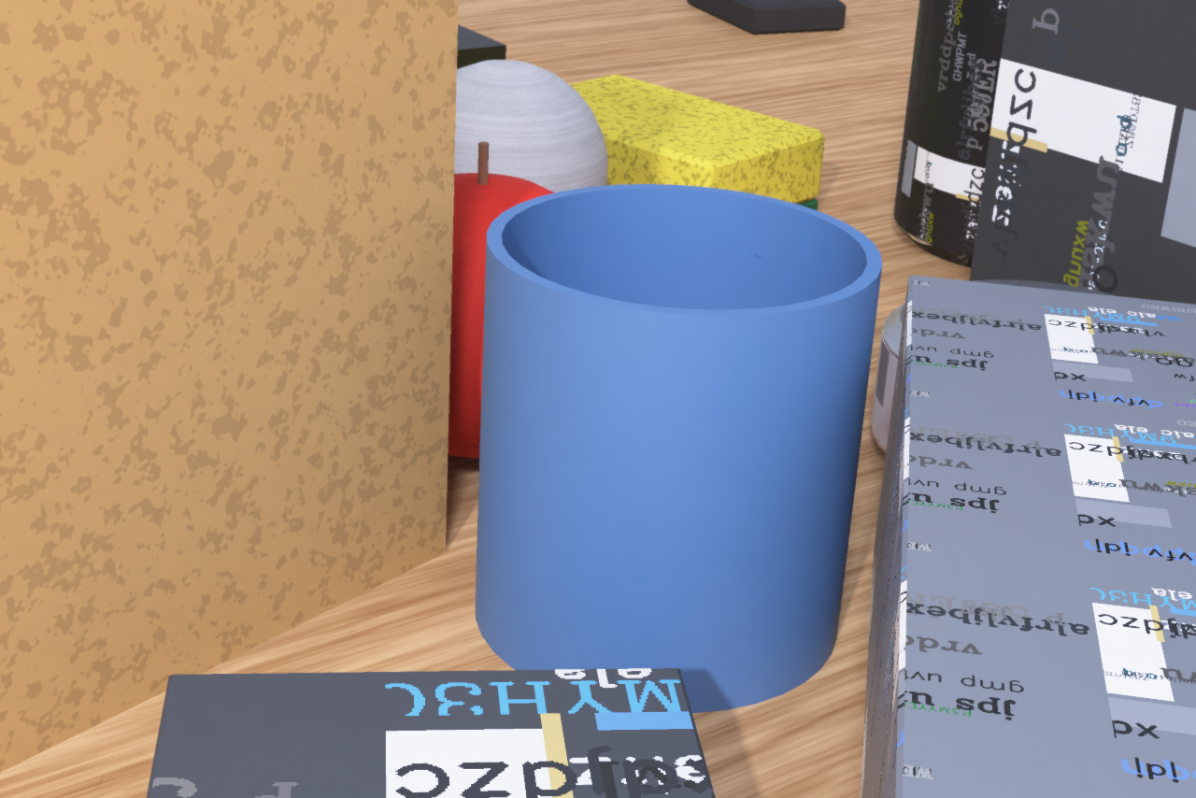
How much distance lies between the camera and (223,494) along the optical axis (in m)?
0.37

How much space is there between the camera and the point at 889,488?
1.254ft

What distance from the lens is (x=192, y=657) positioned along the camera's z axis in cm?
37.3

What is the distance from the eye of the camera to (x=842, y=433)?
1.199 feet

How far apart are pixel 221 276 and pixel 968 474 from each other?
14.1 cm

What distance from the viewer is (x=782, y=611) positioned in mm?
371

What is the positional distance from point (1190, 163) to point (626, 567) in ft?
0.76

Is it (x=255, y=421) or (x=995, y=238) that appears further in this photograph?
(x=995, y=238)

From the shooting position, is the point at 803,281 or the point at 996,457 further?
the point at 803,281

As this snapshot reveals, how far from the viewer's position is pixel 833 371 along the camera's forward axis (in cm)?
35.5

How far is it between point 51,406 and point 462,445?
0.14 metres

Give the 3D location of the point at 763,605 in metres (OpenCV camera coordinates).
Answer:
(0.033, 0.040, 0.367)

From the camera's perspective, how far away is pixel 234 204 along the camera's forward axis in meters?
0.35

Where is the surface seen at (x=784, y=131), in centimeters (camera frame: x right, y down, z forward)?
(6.5, -9.4, 65.7)

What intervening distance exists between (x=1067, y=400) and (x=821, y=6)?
62.6 centimetres

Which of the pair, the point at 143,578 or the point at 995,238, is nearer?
the point at 143,578

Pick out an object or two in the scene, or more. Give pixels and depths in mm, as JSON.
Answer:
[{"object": "mug", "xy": [671, 434], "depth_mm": 347}]

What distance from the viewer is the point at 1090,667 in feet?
0.86
